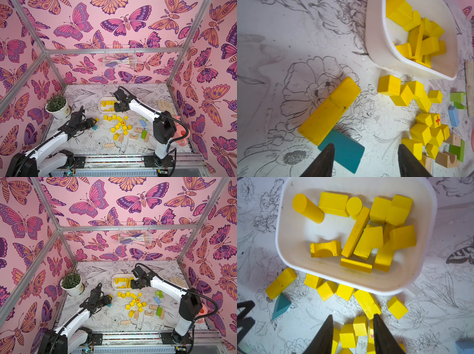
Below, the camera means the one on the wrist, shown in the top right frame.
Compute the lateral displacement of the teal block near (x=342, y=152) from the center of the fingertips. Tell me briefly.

Just about 0.032 metres to the left.

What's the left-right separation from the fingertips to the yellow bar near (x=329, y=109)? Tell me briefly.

For the yellow bar near (x=329, y=109): 0.049 metres to the left.

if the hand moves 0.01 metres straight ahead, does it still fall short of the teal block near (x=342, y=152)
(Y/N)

Y

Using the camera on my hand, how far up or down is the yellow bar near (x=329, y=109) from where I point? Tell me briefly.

Jog 0.006 metres up.

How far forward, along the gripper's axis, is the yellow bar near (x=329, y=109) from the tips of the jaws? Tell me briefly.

0.051 metres in the pointing direction.

